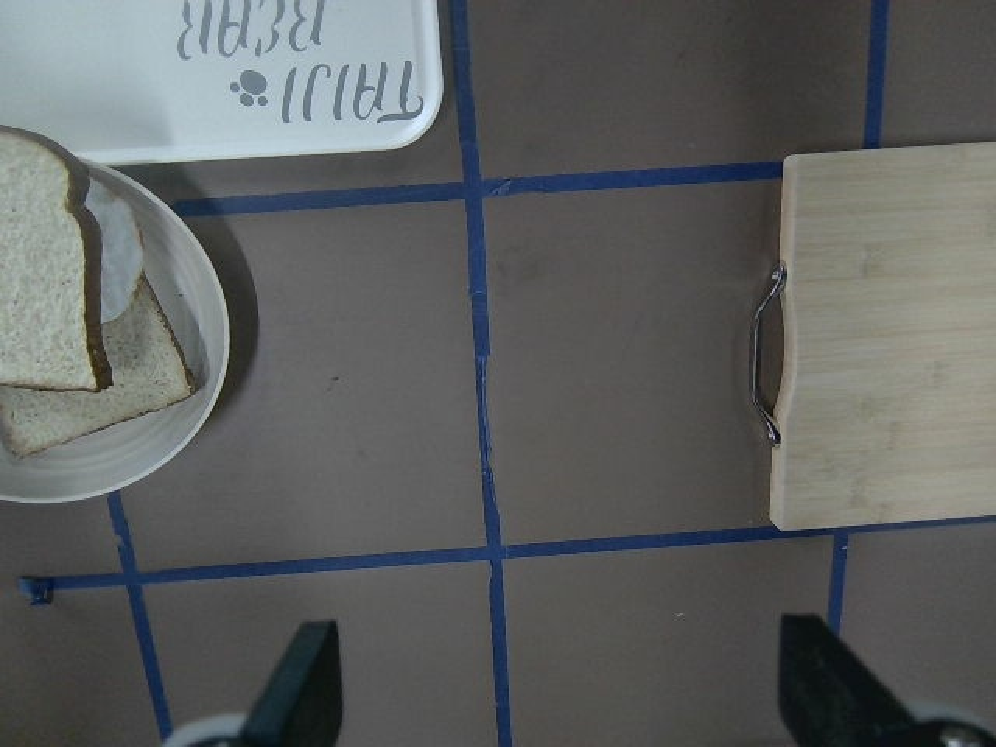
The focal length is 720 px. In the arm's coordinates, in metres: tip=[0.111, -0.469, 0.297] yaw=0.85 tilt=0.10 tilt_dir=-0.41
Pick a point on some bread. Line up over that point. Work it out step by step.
Bread: at (50, 234)
Spot straight below the gripper: (506, 368)
Gap right in the image ≈ -0.223 m
Gap up in the image ≈ 0.090 m
Image right, in the arm's axes = (cos(yaw), sin(yaw)) = (cos(0.85), sin(0.85)) = (0.660, 0.751)
Image up, in the arm's axes = (-sin(yaw), cos(yaw)) = (-0.751, 0.660)
Move = gap right × image right + gap up × image up = -0.223 × (0.660, 0.751) + 0.090 × (-0.751, 0.660) = (-0.215, -0.108) m
Target = tip + move = (0.111, -0.469) + (-0.215, -0.108) = (-0.104, -0.577) m
Distance to move = √((-0.215)² + (-0.108)²) = 0.241 m
Lined up before the move (within 0.02 m)? 0.241 ≥ 0.02, so no
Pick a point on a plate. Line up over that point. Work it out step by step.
Plate: at (112, 458)
Spot straight below the gripper: (506, 368)
Gap right in the image ≈ -0.243 m
Gap up in the image ≈ -0.046 m
Image right, in the arm's axes = (cos(yaw), sin(yaw)) = (cos(0.85), sin(0.85)) = (0.660, 0.751)
Image up, in the arm's axes = (-sin(yaw), cos(yaw)) = (-0.751, 0.660)
Move = gap right × image right + gap up × image up = -0.243 × (0.660, 0.751) + (-0.046) × (-0.751, 0.660) = (-0.126, -0.213) m
Target = tip + move = (0.111, -0.469) + (-0.126, -0.213) = (-0.015, -0.682) m
Distance to move = √((-0.126)² + (-0.213)²) = 0.247 m
Lined up before the move (within 0.02 m)? 0.247 ≥ 0.02, so no
